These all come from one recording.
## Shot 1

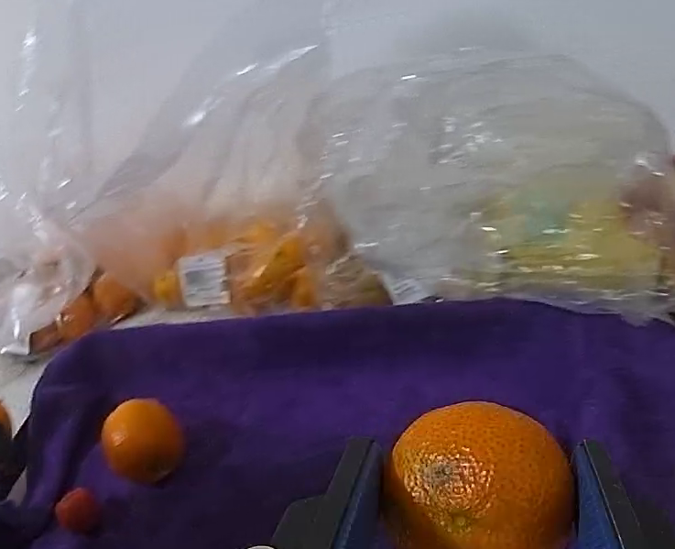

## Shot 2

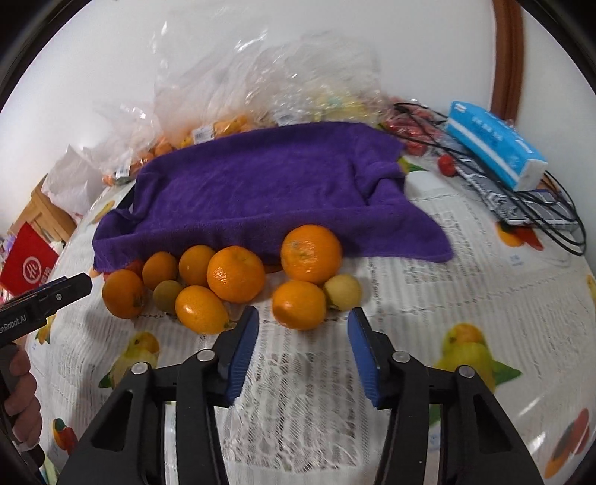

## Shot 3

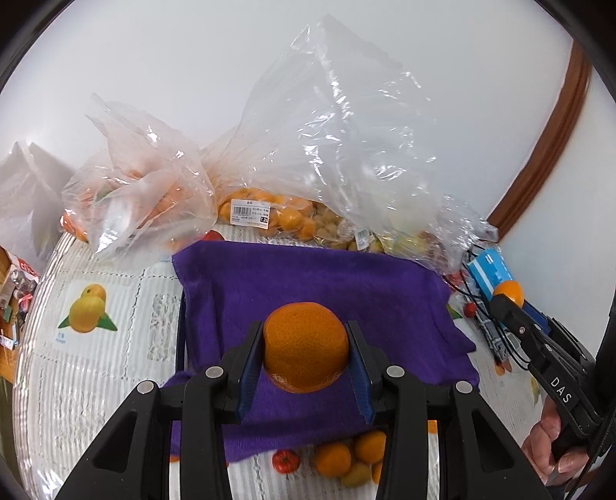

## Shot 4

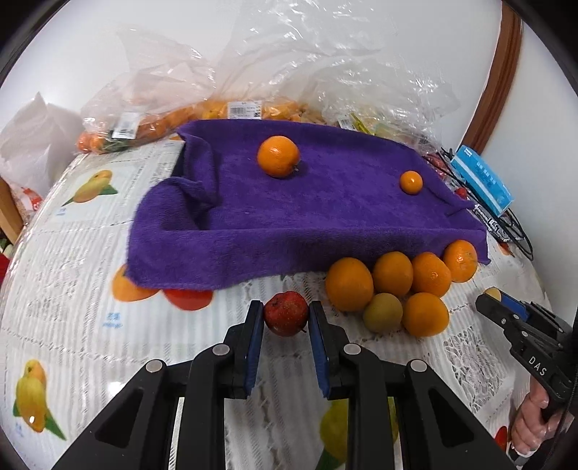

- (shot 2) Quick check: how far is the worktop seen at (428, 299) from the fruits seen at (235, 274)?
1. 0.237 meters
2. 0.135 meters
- 2. 0.135 meters
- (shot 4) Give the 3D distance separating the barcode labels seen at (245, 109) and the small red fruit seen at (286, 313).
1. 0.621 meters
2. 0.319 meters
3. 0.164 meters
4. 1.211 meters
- 2. 0.319 meters
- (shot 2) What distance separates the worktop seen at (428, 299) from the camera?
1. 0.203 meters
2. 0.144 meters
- 2. 0.144 meters
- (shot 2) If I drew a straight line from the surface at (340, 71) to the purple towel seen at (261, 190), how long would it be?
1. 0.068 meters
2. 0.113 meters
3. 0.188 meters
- 3. 0.188 meters
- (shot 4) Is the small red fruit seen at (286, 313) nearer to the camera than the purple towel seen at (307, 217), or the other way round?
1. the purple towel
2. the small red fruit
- 2. the small red fruit
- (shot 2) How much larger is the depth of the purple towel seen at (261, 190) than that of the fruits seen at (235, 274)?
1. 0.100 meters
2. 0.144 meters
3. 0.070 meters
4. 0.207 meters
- 1. 0.100 meters
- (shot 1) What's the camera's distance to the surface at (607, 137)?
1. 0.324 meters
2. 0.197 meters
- 2. 0.197 meters
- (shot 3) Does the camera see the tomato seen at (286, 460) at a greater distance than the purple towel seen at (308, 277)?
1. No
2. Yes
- 1. No
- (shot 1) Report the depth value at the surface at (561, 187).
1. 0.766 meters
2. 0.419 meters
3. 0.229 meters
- 3. 0.229 meters
